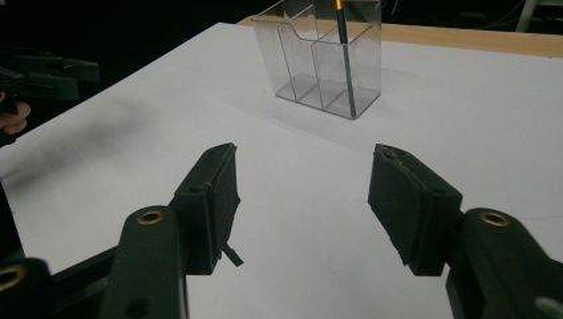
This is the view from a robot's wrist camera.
the point at (x=37, y=80) depth value = 291 mm.
the point at (x=63, y=160) depth from viewpoint = 404 mm.
the point at (x=299, y=173) camera distance = 278 mm.
closer to viewer the point at (x=353, y=112) vs the point at (x=86, y=177) = The point at (x=353, y=112).
3D dist the point at (x=86, y=177) to the point at (x=397, y=136) = 370 mm.
measured distance the point at (x=37, y=80) to the point at (x=353, y=112) = 325 mm.
